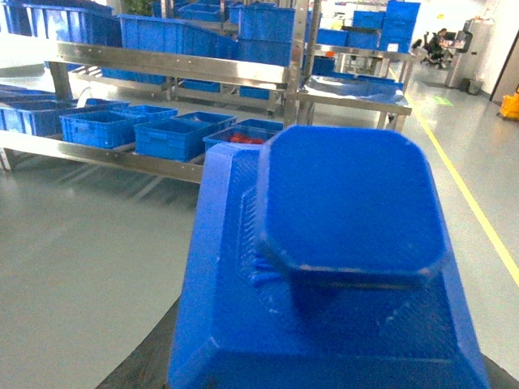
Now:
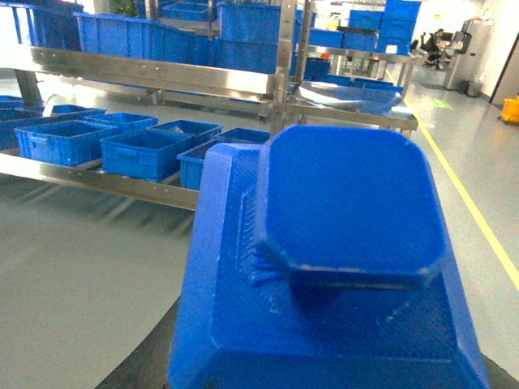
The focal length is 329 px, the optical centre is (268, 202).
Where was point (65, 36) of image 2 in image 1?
[107, 35]
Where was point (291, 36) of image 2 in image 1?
[303, 35]
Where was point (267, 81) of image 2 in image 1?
[282, 72]
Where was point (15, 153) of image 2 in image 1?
[59, 138]
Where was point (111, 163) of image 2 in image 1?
[143, 146]
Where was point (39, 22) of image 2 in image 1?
[88, 23]
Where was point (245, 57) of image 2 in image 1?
[261, 53]
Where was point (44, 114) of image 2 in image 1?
[78, 105]
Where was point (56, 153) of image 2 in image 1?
[95, 137]
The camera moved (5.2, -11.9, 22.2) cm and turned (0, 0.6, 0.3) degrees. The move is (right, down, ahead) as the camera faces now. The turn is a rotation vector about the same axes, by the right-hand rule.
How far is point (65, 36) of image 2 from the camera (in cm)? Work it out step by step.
Same point in image 1: (107, 35)
Lens distortion: small
Without the rotation = (107, 35) rotated by (0, -0.6, -0.3) degrees = (102, 35)
Shift in x = 102 - 65 = 37 px
Pixels from centre = 102 - 268 = -166 px
Depth = (focal length · move right - pixels from centre · move ahead) / shift = (329 · 5.2 - (-166) · 22.2) / 37 = (1710.8 - (-3685.2)) / 37 = 5396 / 37 = 145.8 cm
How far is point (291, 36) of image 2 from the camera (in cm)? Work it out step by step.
Same point in image 1: (303, 35)
Lens distortion: small
Without the rotation = (303, 35) rotated by (0, -0.6, -0.3) degrees = (299, 35)
Shift in x = 299 - 291 = 8 px, too small to triangulate
Estimated depth ≈ 122.9 cm
